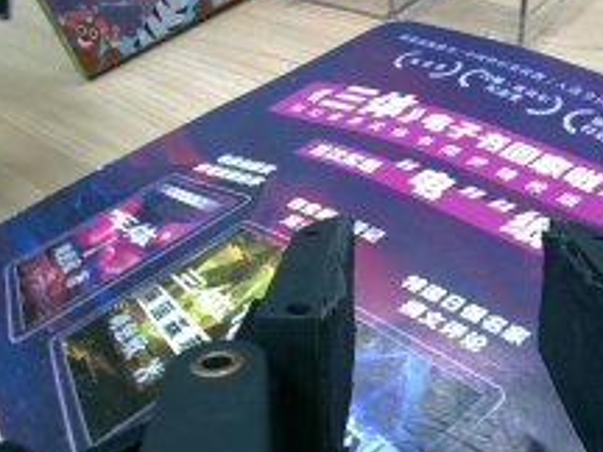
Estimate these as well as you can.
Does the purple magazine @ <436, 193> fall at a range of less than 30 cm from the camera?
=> yes
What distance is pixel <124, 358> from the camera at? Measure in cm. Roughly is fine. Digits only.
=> 14
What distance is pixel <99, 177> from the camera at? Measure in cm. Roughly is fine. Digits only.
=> 22
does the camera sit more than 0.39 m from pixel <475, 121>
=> no
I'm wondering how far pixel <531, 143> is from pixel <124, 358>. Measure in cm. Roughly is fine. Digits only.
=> 13
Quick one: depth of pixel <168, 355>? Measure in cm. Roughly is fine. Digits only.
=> 14
